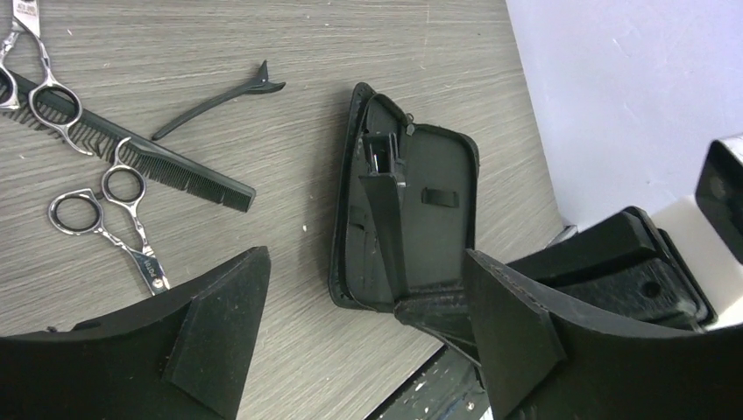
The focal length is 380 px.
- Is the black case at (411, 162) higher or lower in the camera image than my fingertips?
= higher
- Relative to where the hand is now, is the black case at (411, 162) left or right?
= right
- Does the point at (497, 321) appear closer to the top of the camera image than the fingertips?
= no
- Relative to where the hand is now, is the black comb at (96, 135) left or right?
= left
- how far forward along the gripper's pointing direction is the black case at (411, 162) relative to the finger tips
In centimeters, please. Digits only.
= 23.3
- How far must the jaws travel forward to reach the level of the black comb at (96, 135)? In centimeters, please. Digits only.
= 11.0
